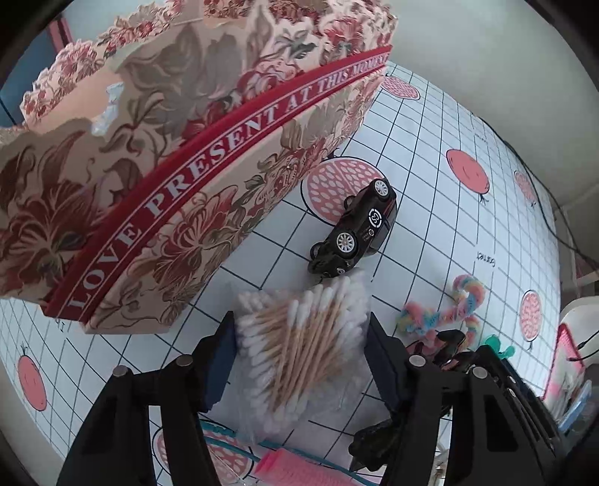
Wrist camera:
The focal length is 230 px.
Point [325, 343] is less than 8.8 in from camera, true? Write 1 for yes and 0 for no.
1
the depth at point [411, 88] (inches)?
9.1
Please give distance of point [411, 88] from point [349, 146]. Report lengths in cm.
19.6
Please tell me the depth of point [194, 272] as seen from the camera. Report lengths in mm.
105
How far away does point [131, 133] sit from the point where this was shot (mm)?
35
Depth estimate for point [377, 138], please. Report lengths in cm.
18.2
